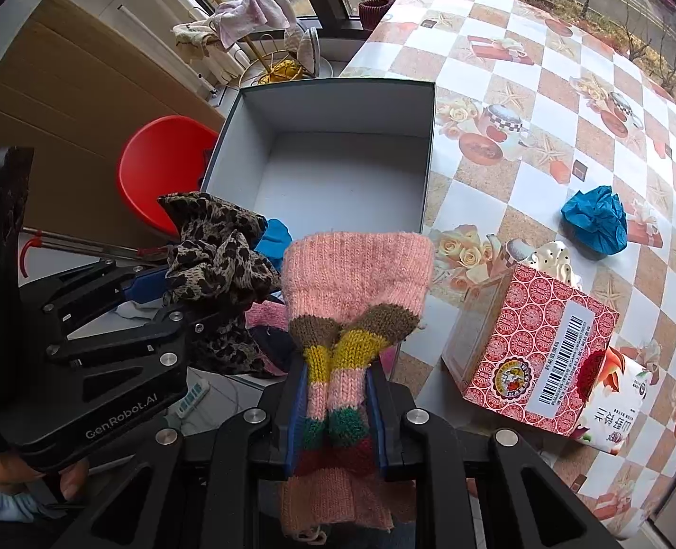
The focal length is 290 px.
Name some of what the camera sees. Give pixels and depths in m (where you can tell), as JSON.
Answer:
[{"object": "white dotted cloth", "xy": [550, 258], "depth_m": 0.221}, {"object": "leopard cloth", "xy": [218, 255], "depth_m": 0.125}, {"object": "red patterned carton", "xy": [528, 345], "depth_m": 0.123}, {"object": "pink striped knit sock", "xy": [358, 284], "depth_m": 0.133}, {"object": "tissue pack", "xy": [614, 407]}]

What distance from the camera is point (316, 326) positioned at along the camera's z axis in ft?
0.391

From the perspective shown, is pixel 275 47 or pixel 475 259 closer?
pixel 475 259

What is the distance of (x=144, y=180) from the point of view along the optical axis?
1.735 ft

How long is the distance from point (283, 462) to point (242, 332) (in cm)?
11.3

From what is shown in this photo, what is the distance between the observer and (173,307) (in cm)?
11.9

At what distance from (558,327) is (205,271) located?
175mm

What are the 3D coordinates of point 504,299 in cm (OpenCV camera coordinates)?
(8.5, 1.2, 13.2)

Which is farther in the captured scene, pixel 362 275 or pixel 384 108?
pixel 384 108

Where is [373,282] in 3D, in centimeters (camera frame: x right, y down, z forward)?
(1.6, 0.4, 13.2)

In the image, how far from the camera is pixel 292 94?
0.856 feet

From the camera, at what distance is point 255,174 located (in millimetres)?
329

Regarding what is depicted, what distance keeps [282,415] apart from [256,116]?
1.079ft

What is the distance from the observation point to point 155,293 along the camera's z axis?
148mm

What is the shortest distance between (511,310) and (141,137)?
73.4 centimetres

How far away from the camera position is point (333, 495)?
89 mm

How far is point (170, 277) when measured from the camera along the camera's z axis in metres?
0.117

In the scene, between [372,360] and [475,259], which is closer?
[372,360]
